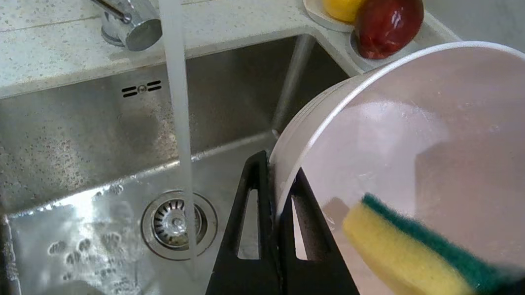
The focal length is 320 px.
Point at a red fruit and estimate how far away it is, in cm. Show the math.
Pixel: (388, 21)
Opposite edges: (355, 27), (419, 27)
Size in the image = 419 - 355 = 64 px
Physical size ≈ 7.3 cm
Distance = focal length · physical size / size in the image = 320 · 7.3 / 64 = 36.5 cm
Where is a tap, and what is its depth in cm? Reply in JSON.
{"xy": [132, 26], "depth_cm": 30.1}
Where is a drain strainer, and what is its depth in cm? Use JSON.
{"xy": [165, 235], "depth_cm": 49.2}
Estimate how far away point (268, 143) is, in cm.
59.5
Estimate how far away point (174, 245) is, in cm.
48.7
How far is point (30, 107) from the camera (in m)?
0.353
